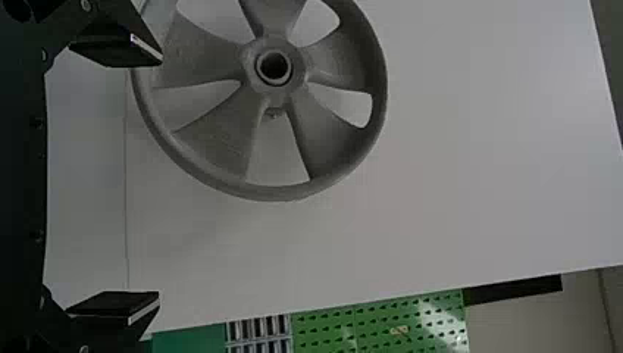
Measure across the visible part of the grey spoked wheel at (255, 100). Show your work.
True span ≈ 27.5 cm
Opposite edges: (137, 100), (385, 100)
Apparent span = 385 − 137 = 248 px
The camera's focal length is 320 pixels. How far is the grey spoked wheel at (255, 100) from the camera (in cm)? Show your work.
Depth = focal length × true span / apparent span = 320 × 27.5 / 248 = 35.5 cm
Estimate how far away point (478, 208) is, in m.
0.482
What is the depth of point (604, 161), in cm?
52.6
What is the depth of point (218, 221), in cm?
42.3
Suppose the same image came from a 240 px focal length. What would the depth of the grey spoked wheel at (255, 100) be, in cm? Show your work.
Depth = focal length × true span / apparent span = 240 × 27.5 / 248 = 26.6 cm
